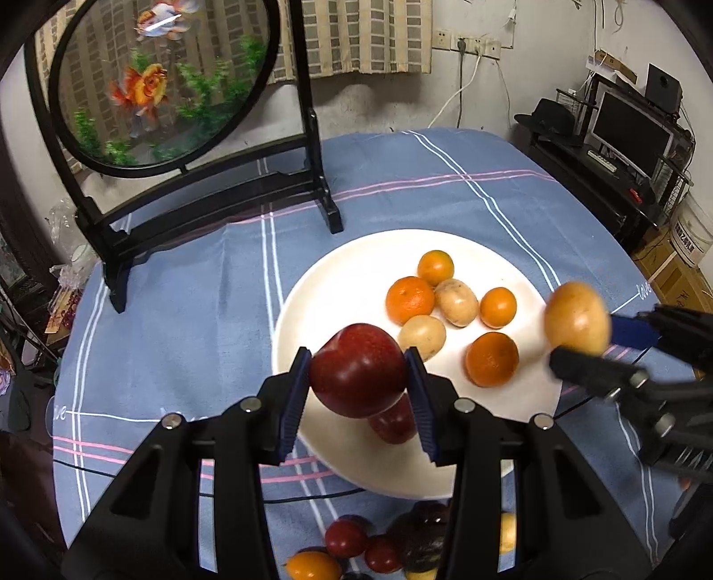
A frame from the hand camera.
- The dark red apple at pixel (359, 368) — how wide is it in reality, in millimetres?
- approximately 39 mm
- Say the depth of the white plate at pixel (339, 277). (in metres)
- approximately 0.270 m
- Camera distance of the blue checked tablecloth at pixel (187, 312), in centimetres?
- approximately 26.9 cm
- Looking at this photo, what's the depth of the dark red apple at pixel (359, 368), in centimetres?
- approximately 9.9 cm
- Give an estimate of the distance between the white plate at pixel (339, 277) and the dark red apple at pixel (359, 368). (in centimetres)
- approximately 17.6 cm
